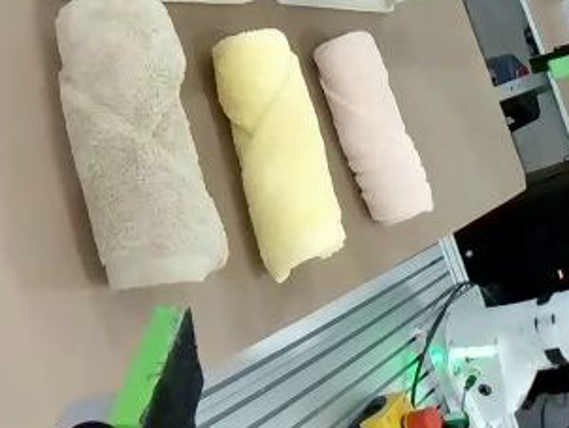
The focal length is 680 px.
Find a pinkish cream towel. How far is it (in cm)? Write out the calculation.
Pixel: (385, 163)
Edge pixels: (338, 39), (406, 219)
Apparent size = sqrt((406 - 338)**2 + (219 - 39)**2) = 192 px
Actual size ~ 21.2 cm
Depth = focal length * actual size / apparent size = 680 * 21.2 / 192 = 75.1 cm
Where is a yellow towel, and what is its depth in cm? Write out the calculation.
Pixel: (259, 80)
Edge pixels: (248, 33), (308, 259)
Apparent size = sqrt((308 - 248)**2 + (259 - 33)**2) = 234 px
Actual size ~ 20.4 cm
Depth = focal length * actual size / apparent size = 680 * 20.4 / 234 = 59.3 cm
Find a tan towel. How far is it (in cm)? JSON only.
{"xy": [155, 219], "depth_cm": 42.2}
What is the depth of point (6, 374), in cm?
36.7
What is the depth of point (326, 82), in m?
0.753
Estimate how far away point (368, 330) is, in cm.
92.6
